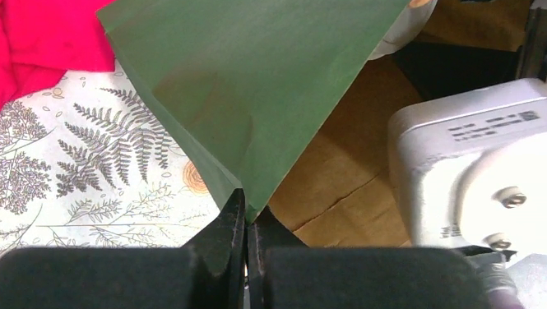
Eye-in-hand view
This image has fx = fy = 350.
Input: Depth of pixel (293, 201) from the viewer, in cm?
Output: 22.9 cm
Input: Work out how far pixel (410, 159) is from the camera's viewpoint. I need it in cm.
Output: 9.3 cm
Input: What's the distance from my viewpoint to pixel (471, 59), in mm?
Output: 203 mm
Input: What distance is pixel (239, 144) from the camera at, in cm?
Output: 12.8 cm
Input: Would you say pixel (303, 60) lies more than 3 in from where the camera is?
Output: Yes
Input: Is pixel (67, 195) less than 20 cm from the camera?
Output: No
